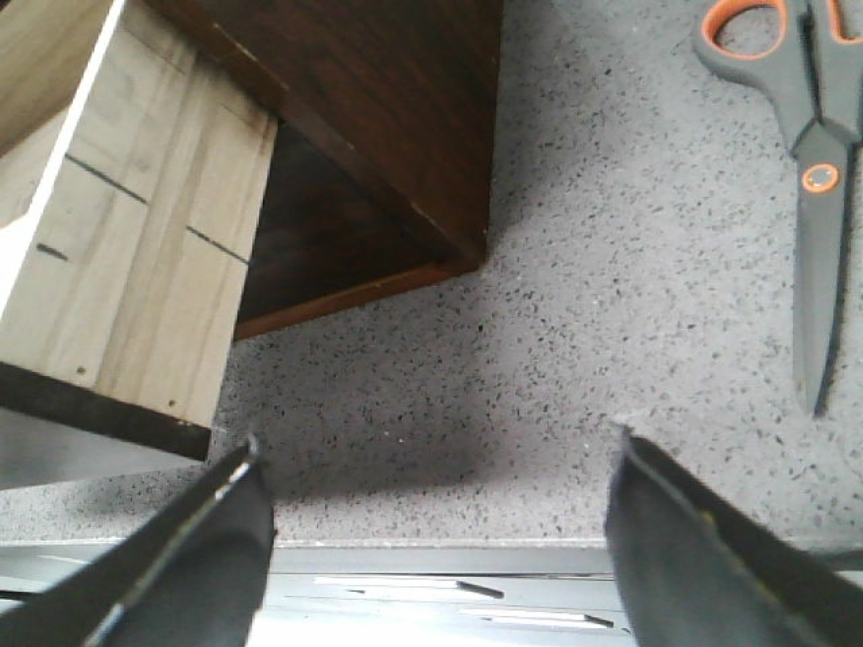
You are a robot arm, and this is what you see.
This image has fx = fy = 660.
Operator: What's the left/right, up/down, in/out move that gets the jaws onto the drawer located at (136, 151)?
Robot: The end effector reaches the drawer located at (136, 151) with its fingertips after moving 7.9 centimeters to the left, 4.8 centimeters up and 7.9 centimeters forward.
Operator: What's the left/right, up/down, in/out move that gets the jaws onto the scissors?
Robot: The end effector reaches the scissors with its fingertips after moving 13.7 centimeters to the right, 6.5 centimeters up and 16.3 centimeters forward.
